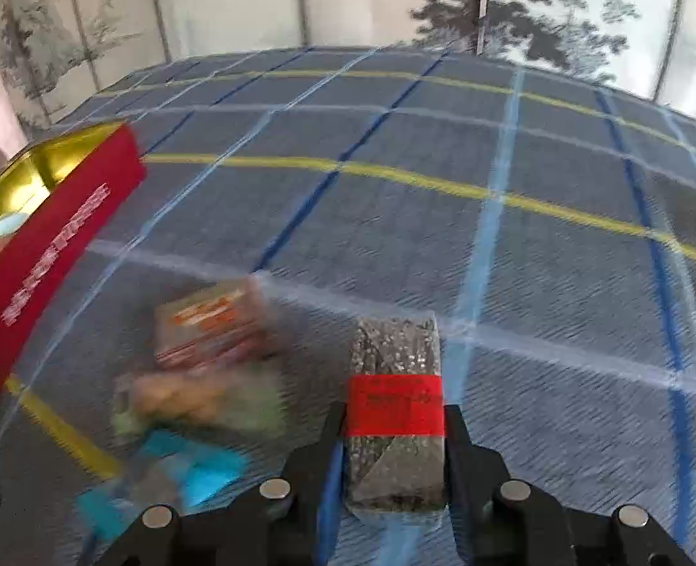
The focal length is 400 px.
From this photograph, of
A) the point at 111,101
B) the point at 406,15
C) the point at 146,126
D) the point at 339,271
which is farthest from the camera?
the point at 406,15

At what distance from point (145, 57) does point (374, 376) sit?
1.50 meters

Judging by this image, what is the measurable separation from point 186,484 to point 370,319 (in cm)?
7.8

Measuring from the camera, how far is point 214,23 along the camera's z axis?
97.2 cm

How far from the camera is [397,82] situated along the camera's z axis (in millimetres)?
381

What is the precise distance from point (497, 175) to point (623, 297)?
118 millimetres

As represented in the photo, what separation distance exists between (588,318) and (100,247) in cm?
29.3

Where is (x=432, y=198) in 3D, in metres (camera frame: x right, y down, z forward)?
(0.049, -0.050, 0.226)

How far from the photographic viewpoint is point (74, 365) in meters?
0.17

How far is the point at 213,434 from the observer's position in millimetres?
138

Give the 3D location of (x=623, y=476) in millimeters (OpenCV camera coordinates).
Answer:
(100, 71, 106)

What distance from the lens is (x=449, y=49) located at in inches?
33.10

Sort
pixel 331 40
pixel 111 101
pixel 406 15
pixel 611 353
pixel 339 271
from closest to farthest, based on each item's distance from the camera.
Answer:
1. pixel 611 353
2. pixel 339 271
3. pixel 111 101
4. pixel 406 15
5. pixel 331 40

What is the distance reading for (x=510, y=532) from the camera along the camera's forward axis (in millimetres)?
62

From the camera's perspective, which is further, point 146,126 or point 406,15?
point 406,15

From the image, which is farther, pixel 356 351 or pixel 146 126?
pixel 146 126

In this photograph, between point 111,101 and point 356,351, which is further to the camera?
point 111,101

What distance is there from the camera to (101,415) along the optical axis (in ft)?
0.48

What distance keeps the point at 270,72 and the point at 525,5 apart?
0.67m

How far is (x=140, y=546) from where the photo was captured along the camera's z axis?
5.5 cm

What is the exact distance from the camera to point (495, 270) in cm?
18.3

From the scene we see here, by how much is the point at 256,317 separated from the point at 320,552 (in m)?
0.10

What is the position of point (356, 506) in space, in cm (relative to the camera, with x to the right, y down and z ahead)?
(0.1, 5.3, 8.3)
